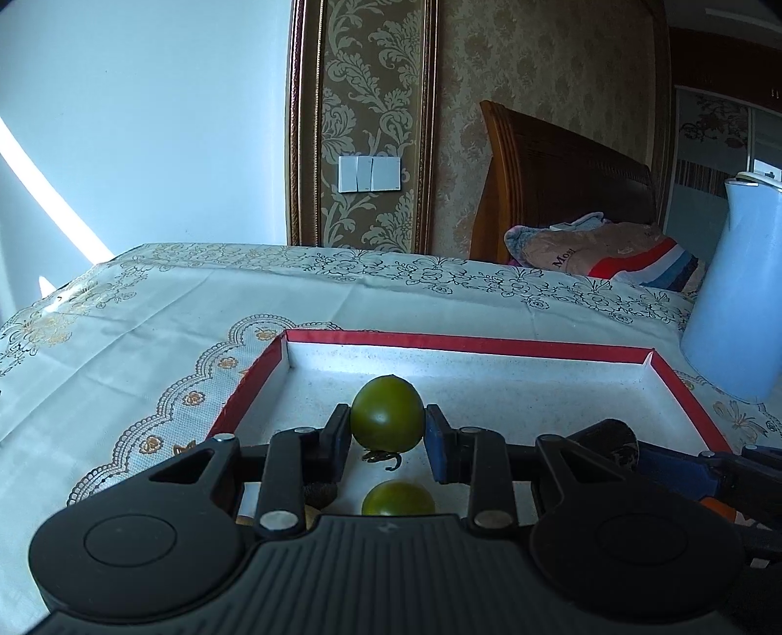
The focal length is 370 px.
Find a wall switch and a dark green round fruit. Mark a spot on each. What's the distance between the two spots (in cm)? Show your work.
Wall switch: at (346, 164), depth ≈ 80.8 cm
Dark green round fruit: at (386, 411), depth ≈ 14.1 cm
Offset in the image plane ≈ 42.6 cm
Depth offset = 80.8 - 14.1 = 66.7 cm
Straight-line distance = √(offset in the image plane² + depth offset²) = √(42.6² + 66.7²) = 79.1 cm
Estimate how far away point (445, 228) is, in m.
1.125
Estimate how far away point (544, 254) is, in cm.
96.1
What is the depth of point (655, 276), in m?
1.099
